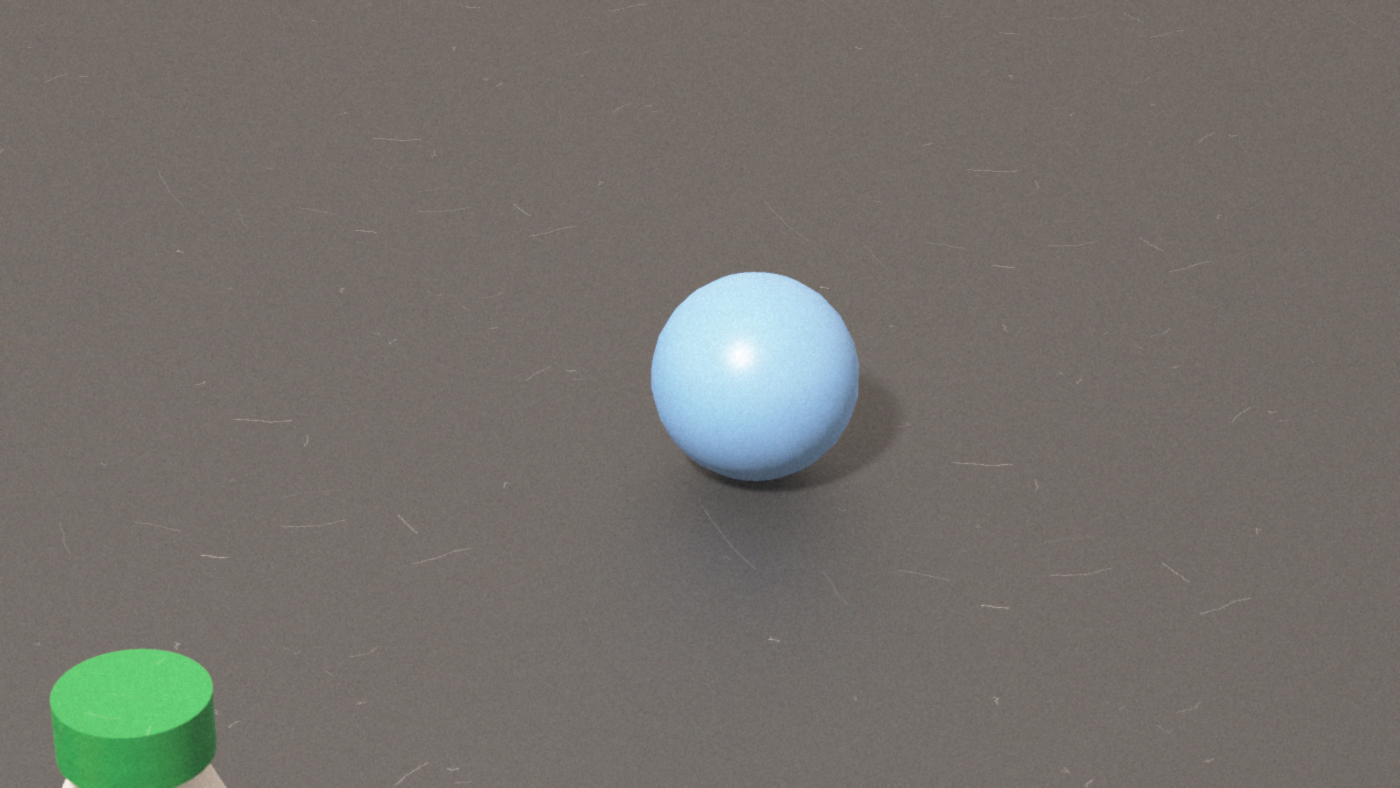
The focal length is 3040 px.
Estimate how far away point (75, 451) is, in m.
0.994
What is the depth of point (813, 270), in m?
1.123
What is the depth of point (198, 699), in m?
0.567
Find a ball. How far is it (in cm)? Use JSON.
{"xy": [755, 376], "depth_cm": 94.2}
